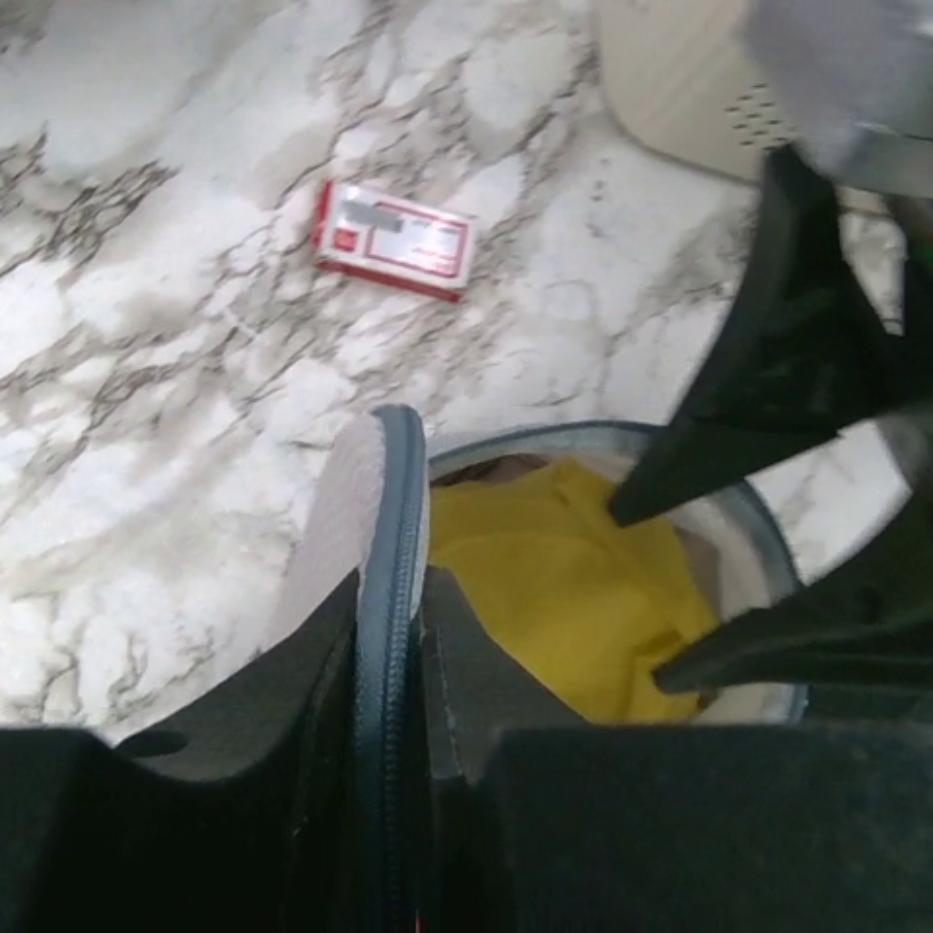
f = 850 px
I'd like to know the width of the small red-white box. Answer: Roughly 40 mm
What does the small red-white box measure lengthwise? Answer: Roughly 72 mm
